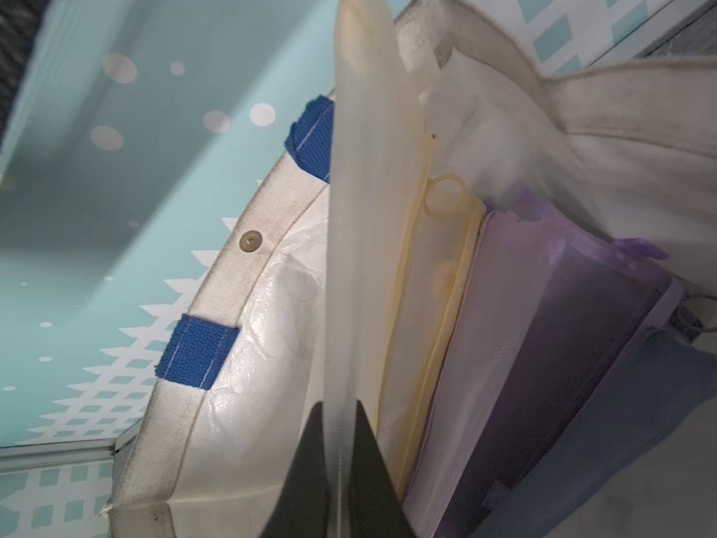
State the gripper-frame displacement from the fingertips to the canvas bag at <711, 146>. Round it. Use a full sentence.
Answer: The hand-frame displacement from the fingertips to the canvas bag at <711, 146> is 9 cm to the right, 7 cm up and 3 cm forward.
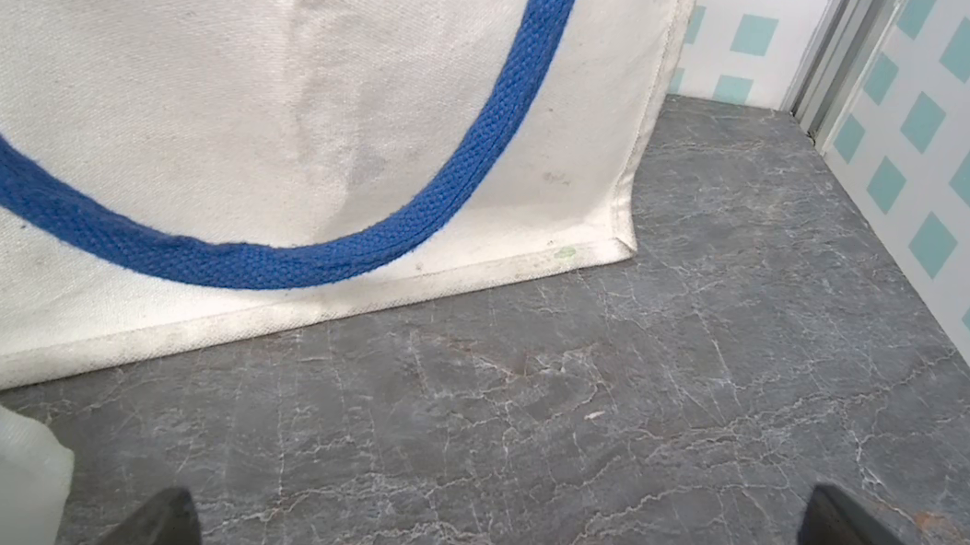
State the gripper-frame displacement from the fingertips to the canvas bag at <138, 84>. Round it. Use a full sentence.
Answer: The hand-frame displacement from the fingertips to the canvas bag at <138, 84> is 11 cm to the left, 3 cm up and 12 cm forward.
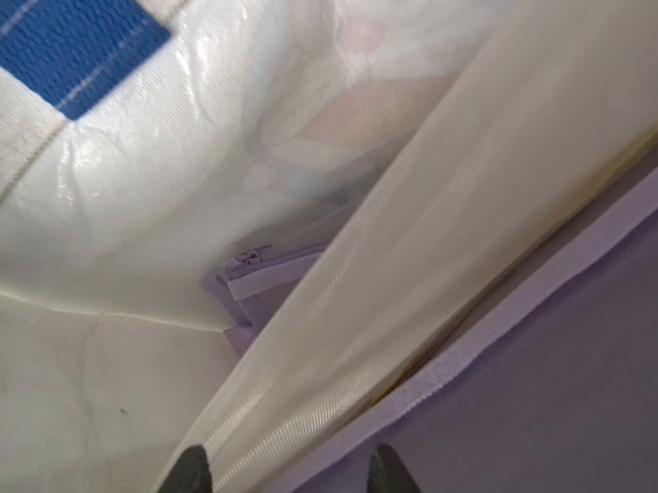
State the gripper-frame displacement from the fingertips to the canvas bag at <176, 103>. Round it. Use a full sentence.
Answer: The hand-frame displacement from the fingertips to the canvas bag at <176, 103> is 4 cm to the left, 5 cm up and 9 cm forward.
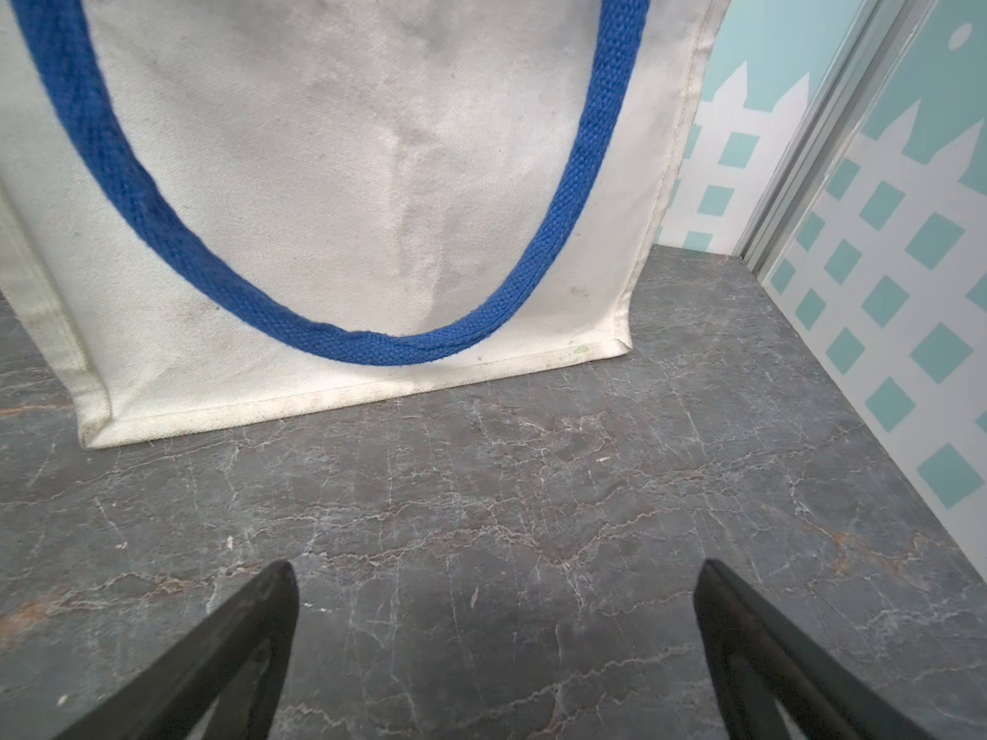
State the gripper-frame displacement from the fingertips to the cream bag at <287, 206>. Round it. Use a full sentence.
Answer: The hand-frame displacement from the fingertips to the cream bag is 9 cm to the left, 6 cm up and 11 cm forward.
